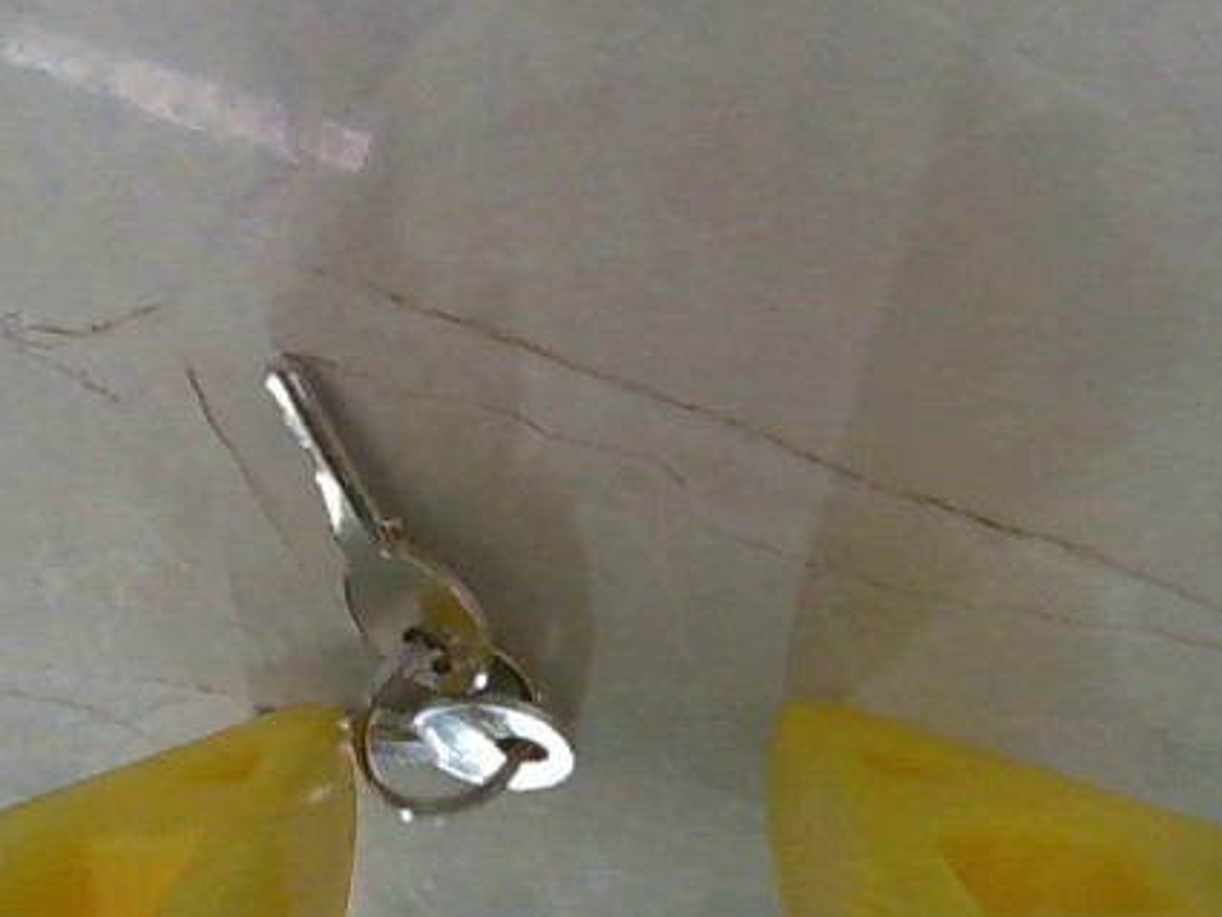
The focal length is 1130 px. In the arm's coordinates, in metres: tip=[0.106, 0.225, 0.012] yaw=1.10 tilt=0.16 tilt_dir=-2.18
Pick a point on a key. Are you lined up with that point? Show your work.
Key: at (343, 495)
Where the gripper would land: (558, 753)
Error right in the image ≈ -0.017 m
Error up in the image ≈ 0.024 m
Image right, in the arm's axes = (cos(yaw), sin(yaw)) = (cos(1.10), sin(1.10)) = (0.454, 0.891)
Image up, in the arm's axes = (-sin(yaw), cos(yaw)) = (-0.891, 0.454)
Move = error right · image right + error up · image up = -0.017 · (0.454, 0.891) + 0.024 · (-0.891, 0.454) = (-0.029, -0.004) m
Target = tip + move = (0.106, 0.225) + (-0.029, -0.004) = (0.077, 0.221) m
Distance to move = √((-0.029)² + (-0.004)²) = 0.029 m
Lined up (within 0.02 m)? 0.029 ≥ 0.02, so no
